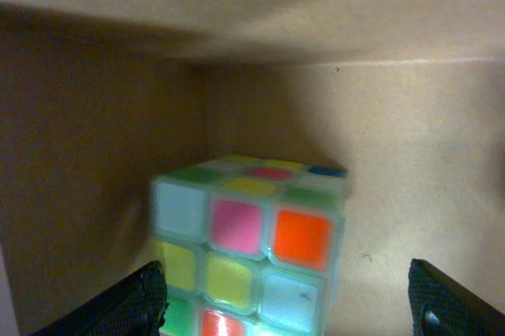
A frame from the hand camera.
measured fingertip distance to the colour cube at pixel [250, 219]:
20 mm
